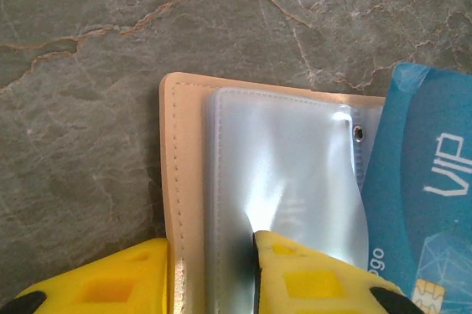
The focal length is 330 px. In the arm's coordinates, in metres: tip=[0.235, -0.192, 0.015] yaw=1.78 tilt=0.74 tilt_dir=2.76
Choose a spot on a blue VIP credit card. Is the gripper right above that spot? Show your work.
Blue VIP credit card: pixel (425, 205)
Spot straight below the gripper: (215, 252)
Error right in the picture ≈ 0.065 m
Error up in the picture ≈ 0.012 m
Picture right, in the arm's axes = (cos(yaw), sin(yaw)) = (cos(1.78), sin(1.78)) = (-0.208, 0.978)
Picture up, in the arm's axes = (-sin(yaw), cos(yaw)) = (-0.978, -0.208)
Move = error right × picture right + error up × picture up = 0.065 × (-0.208, 0.978) + 0.012 × (-0.978, -0.208) = (-0.025, 0.061) m
Target = tip + move = (0.235, -0.192) + (-0.025, 0.061) = (0.210, -0.131) m
Distance to move = √((-0.025)² + 0.061²) = 0.066 m
Lined up (within 0.02 m)? 0.066 ≥ 0.02, so no
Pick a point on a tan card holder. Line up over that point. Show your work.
Tan card holder: pixel (172, 180)
Spot straight below the gripper: (215, 252)
Error right in the picture ≈ -0.011 m
Error up in the picture ≈ 0.021 m
Picture right, in the arm's axes = (cos(yaw), sin(yaw)) = (cos(1.78), sin(1.78)) = (-0.208, 0.978)
Picture up, in the arm's axes = (-sin(yaw), cos(yaw)) = (-0.978, -0.208)
Move = error right × picture right + error up × picture up = -0.011 × (-0.208, 0.978) + 0.021 × (-0.978, -0.208) = (-0.018, -0.015) m
Target = tip + move = (0.235, -0.192) + (-0.018, -0.015) = (0.217, -0.207) m
Distance to move = √((-0.018)² + (-0.015)²) = 0.023 m
Lined up to begin with (within 0.02 m)? 0.023 ≥ 0.02, so no
